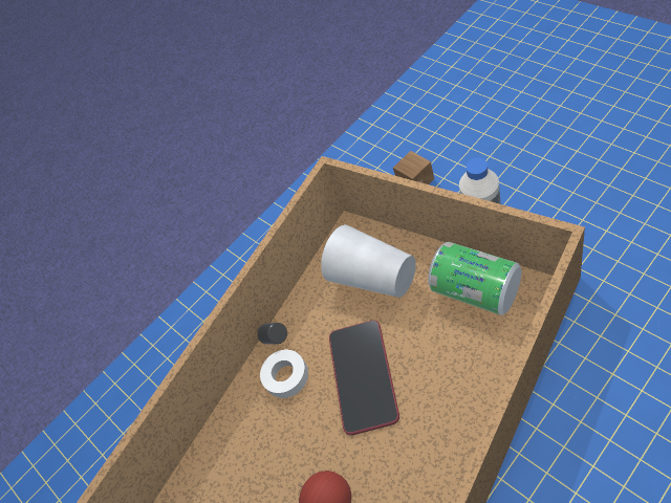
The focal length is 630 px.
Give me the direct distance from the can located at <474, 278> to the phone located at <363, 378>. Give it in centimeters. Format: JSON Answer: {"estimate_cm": 20.2}
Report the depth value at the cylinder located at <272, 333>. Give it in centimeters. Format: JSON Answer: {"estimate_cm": 89.3}
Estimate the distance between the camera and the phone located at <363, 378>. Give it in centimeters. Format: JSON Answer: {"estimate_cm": 85.2}
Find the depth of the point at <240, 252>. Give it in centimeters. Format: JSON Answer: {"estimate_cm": 105.4}
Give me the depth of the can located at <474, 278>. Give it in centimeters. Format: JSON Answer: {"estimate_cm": 82.3}
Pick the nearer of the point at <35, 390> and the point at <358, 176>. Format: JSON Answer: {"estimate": "point at <358, 176>"}
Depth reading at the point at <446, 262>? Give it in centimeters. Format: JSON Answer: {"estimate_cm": 84.5}
